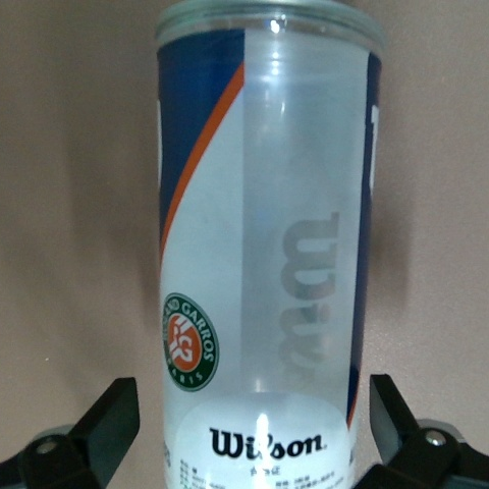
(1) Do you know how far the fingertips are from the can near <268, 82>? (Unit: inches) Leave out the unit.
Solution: 4.7
